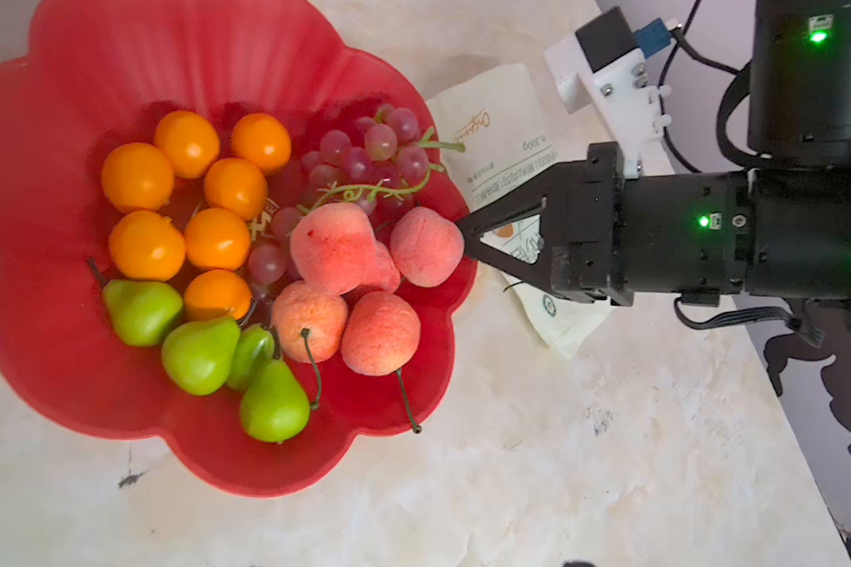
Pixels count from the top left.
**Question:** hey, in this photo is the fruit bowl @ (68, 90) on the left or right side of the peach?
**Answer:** Left

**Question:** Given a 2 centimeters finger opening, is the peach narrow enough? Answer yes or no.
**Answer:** No

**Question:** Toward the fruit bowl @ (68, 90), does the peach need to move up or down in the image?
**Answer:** Up

